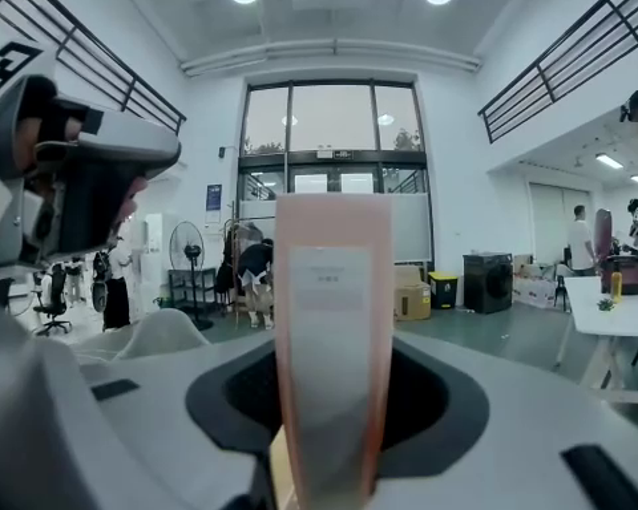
Q1. Which is nearer in depth, point (497, 210) or point (298, 113)? Tell me briefly.
A1. Should be point (497, 210).

Q2. How far is it from point (476, 215) over to point (380, 187)? Tell me briefly.
A2. Approximately 1.70 metres.

Q3. please estimate depth for point (476, 215)
Tell me briefly.
A3. 2.66 metres from the camera.

Q4. Need depth of point (380, 187) from the camera. Tell me briefly.
A4. Close to 3.04 metres.

Q5. Is point (188, 83) less than 2 metres from the camera?
A5. no

